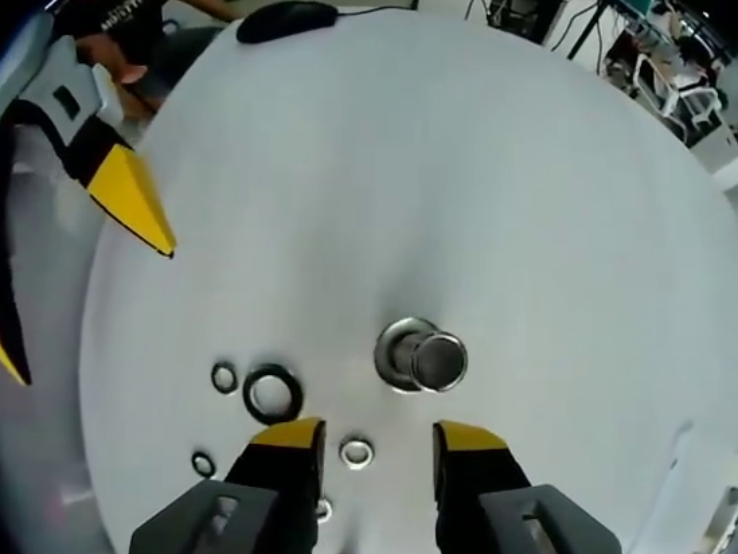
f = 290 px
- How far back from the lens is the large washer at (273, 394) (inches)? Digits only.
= 5.3
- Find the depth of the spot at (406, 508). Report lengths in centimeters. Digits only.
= 12.0
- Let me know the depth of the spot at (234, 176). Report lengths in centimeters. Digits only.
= 16.5
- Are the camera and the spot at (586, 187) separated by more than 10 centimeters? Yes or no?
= yes
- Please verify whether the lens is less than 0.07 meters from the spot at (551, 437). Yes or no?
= no
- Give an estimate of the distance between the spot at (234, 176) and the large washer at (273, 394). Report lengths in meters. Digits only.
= 0.137
